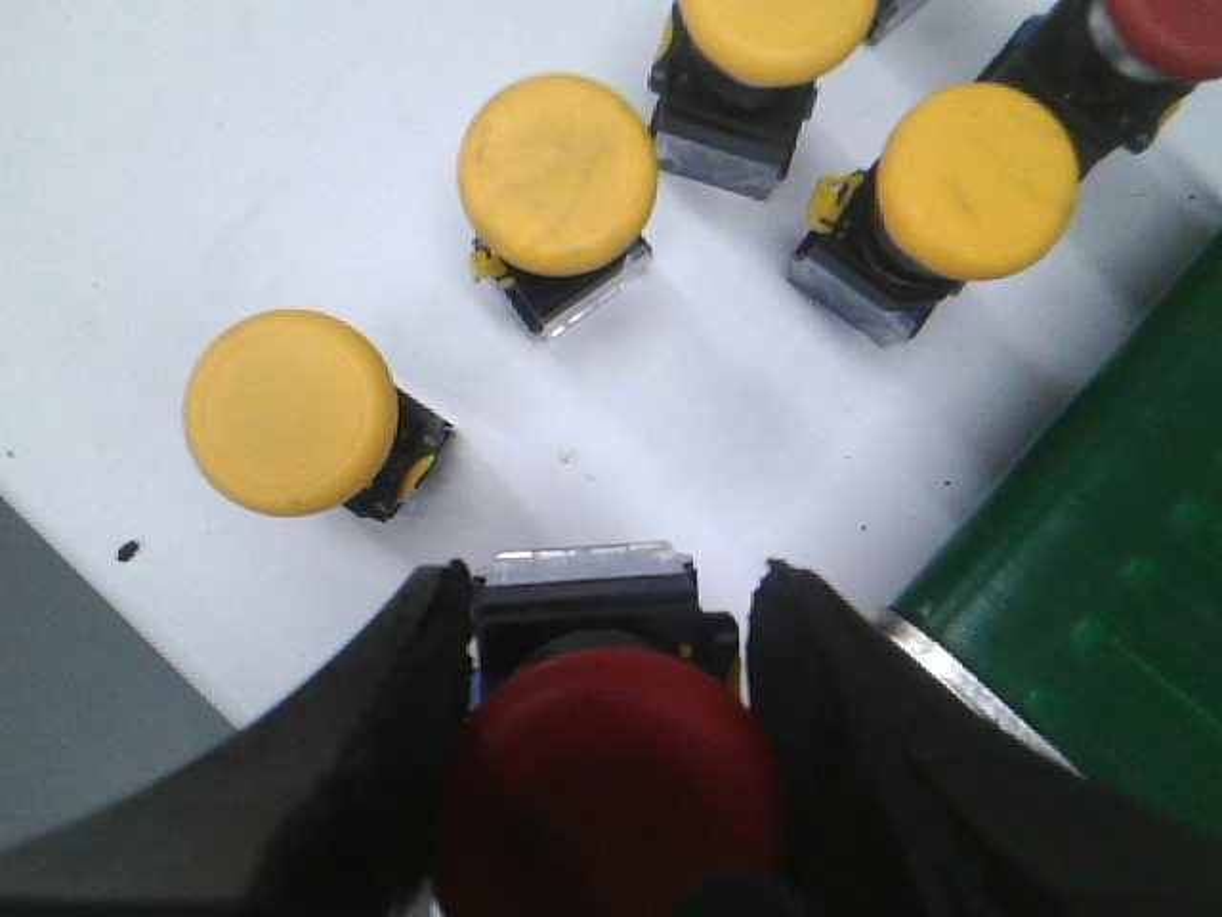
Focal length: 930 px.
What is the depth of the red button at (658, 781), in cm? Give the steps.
Physical size ≈ 3.6 cm
Opposite edges: (451, 781), (774, 781)
Apparent size = 774 - 451 = 323 px
Depth = focal length * physical size / apparent size = 930 * 3.6 / 323 = 10.4 cm
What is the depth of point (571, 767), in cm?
10.1
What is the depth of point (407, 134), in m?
0.254
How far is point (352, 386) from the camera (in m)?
0.172
